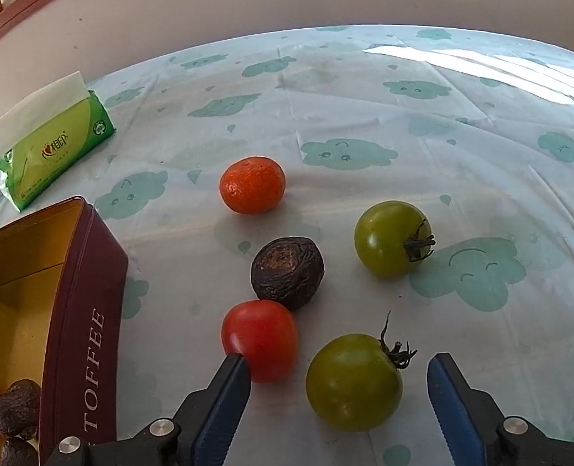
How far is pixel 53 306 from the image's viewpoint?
118 mm

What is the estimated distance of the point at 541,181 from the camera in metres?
0.193

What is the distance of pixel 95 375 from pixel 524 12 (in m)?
1.014

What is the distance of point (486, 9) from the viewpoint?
0.585m

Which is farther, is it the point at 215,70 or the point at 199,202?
the point at 215,70

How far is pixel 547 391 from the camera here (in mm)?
107

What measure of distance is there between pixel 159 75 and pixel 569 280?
50.9cm

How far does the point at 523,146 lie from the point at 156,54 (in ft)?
2.493

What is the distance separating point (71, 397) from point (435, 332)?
16.2cm

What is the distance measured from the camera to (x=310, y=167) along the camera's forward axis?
228 mm

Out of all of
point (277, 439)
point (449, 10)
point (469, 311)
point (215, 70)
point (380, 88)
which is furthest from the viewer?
point (449, 10)

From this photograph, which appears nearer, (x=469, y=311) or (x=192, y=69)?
(x=469, y=311)

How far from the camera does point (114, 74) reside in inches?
19.26

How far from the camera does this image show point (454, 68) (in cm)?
33.3

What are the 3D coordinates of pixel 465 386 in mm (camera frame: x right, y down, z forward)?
(48, 41, 76)

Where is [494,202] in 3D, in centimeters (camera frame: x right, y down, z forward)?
(12.9, -2.3, 18.6)

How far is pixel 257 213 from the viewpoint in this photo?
0.198 m
